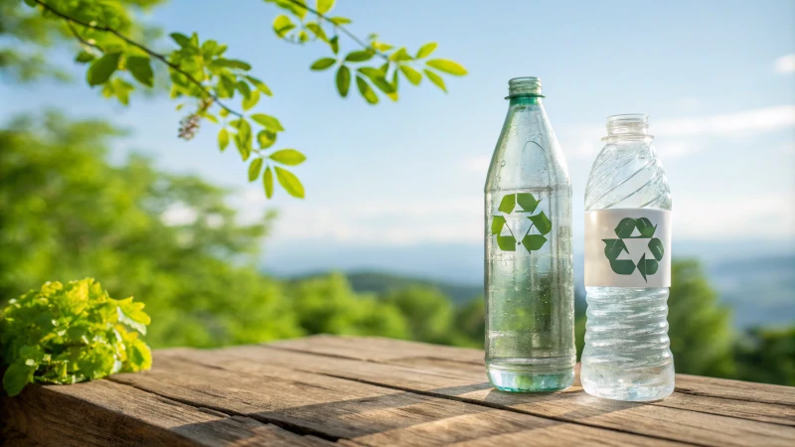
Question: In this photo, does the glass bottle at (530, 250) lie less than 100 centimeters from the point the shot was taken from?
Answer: yep

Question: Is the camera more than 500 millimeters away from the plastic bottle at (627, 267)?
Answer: yep

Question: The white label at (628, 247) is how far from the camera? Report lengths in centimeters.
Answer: ~71.8 centimeters

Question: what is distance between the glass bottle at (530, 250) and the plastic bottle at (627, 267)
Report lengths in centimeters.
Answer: ~7.1 centimeters

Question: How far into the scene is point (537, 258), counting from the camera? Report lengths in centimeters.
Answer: ~74.4 centimeters

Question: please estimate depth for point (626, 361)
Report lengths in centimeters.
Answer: ~76.4 centimeters

